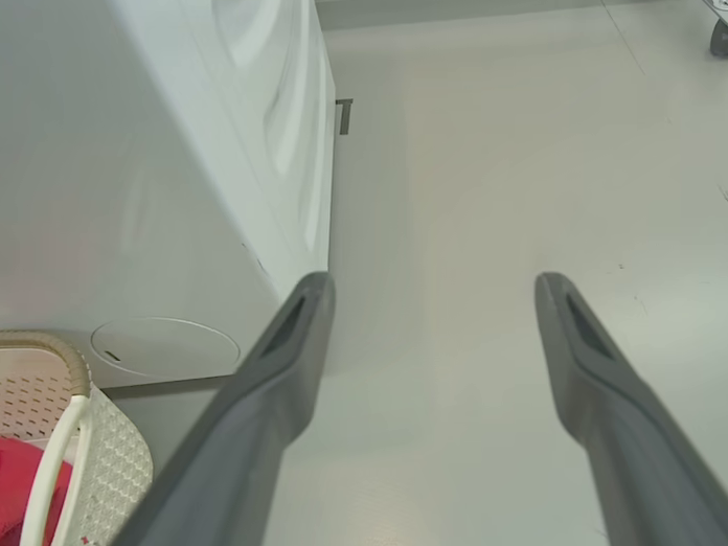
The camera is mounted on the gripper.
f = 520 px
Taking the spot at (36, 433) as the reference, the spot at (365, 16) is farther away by 36.6 centimeters.
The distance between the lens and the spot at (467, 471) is 38.8 centimeters.
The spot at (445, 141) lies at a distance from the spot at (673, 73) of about 32.7 centimeters.
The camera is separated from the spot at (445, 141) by 61.0 centimeters.
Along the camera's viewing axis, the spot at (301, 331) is 8.9 centimeters out.
